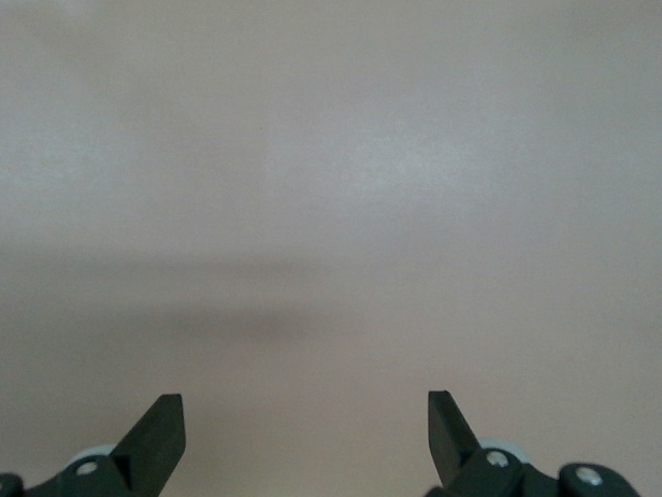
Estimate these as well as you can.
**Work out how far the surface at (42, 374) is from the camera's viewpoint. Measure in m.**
0.646 m

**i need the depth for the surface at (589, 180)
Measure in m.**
0.605 m

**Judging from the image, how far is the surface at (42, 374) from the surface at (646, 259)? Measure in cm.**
94.2 cm

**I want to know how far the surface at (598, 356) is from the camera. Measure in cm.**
63.3 cm

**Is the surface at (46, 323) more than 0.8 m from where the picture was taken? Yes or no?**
no

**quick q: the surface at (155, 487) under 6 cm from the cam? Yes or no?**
no

